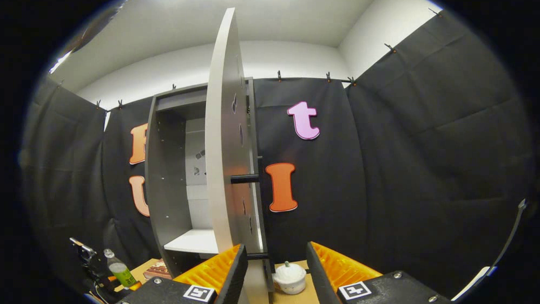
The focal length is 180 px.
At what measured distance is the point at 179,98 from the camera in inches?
20.83

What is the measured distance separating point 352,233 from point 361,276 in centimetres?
99.1

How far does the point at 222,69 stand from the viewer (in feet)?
0.513

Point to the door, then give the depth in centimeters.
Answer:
(225, 185), 13.9 centimeters

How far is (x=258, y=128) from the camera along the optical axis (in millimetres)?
978

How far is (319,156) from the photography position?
954 millimetres

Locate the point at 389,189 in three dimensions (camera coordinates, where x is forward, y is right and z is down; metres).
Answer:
(0.789, 0.672, 0.223)

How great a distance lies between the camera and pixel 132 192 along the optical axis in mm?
794

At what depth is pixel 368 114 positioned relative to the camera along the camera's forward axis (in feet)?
3.151

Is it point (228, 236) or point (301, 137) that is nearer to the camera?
point (228, 236)

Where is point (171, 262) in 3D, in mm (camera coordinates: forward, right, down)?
(411, -350, 422)

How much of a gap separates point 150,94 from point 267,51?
1156 mm

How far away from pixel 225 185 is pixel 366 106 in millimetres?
1130

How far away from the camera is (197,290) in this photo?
0.059 meters

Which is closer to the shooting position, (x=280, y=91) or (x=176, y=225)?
(x=176, y=225)

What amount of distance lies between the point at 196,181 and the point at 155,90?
108.8cm

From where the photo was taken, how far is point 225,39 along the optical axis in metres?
0.169
